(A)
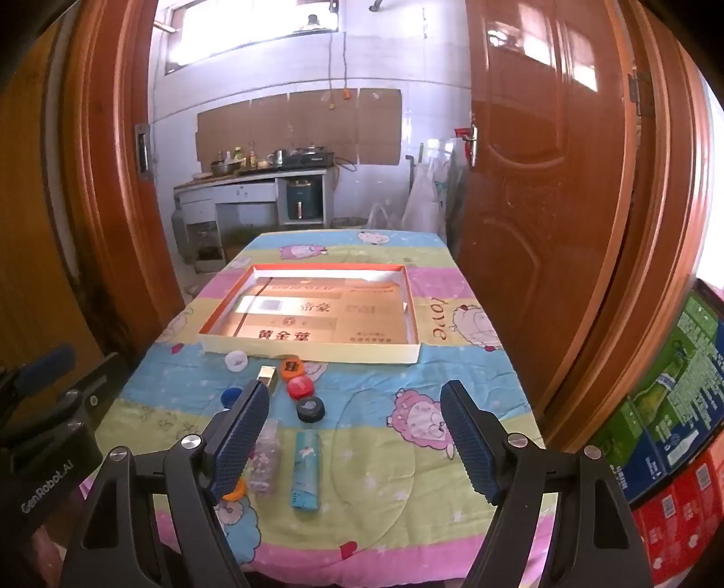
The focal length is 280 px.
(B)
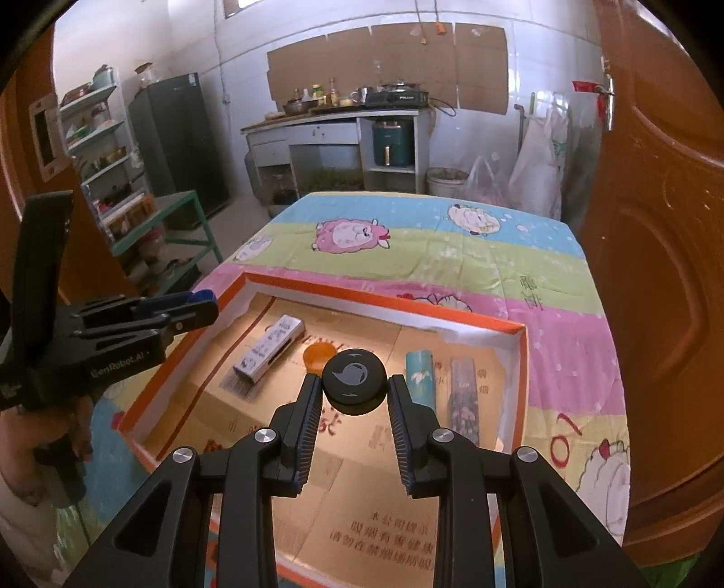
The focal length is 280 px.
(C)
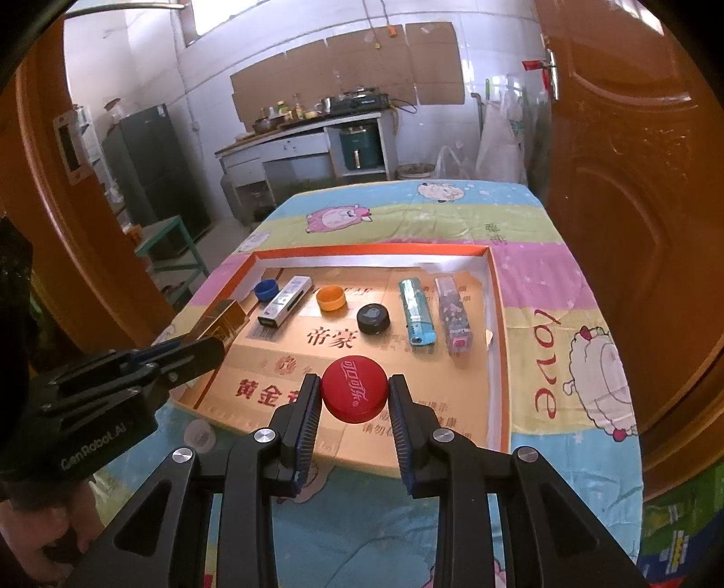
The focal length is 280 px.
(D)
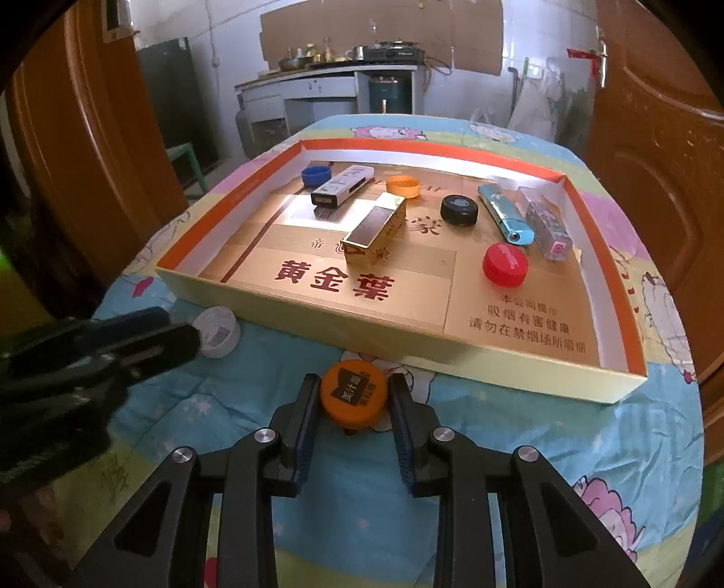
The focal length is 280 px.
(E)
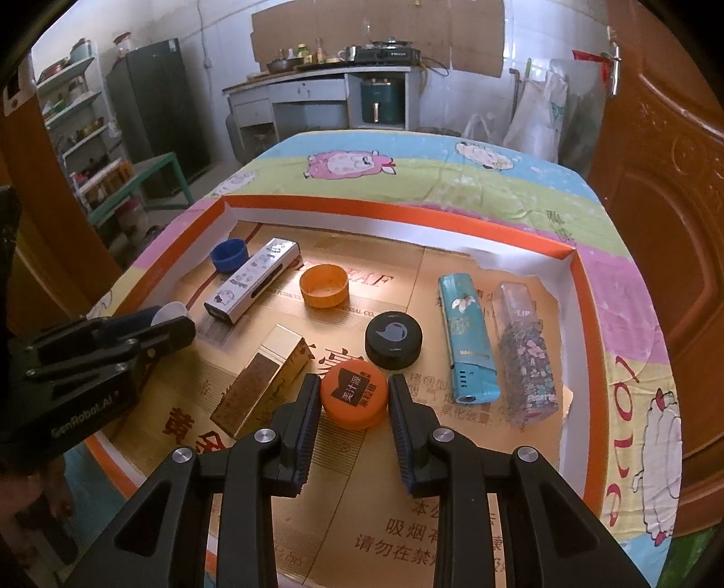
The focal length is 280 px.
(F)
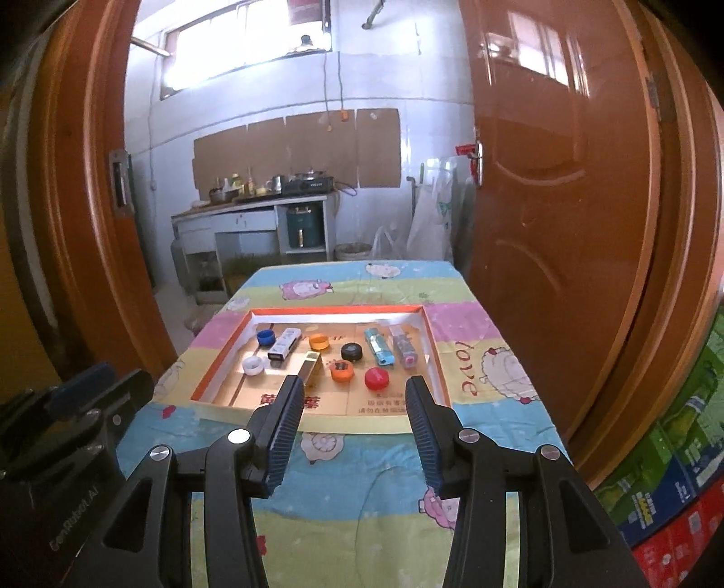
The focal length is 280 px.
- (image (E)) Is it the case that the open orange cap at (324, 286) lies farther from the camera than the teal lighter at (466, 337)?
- yes
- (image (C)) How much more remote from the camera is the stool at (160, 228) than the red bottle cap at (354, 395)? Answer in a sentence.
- It's 44.1 inches farther away.
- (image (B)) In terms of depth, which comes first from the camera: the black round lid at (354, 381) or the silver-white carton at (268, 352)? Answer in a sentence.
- The closer one is the black round lid.
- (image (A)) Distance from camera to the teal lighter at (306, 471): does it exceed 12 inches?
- no
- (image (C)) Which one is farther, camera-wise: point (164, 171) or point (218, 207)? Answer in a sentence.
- Point (218, 207) is farther.
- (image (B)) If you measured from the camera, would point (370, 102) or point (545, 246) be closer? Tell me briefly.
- point (545, 246)
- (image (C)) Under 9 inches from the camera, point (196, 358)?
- yes
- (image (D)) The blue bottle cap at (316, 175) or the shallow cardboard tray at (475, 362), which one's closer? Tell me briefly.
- Going with the shallow cardboard tray.
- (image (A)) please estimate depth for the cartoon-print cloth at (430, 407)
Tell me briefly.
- 11.3 inches from the camera.
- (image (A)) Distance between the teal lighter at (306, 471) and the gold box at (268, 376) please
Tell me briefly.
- Just about 5.0 inches.
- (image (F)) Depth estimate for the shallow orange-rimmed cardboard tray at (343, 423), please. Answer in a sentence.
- It's 10.5 inches away.
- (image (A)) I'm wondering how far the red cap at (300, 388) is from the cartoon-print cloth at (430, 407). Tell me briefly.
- approx 5.8 inches
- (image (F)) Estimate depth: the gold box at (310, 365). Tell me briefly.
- Around 13.8 inches.
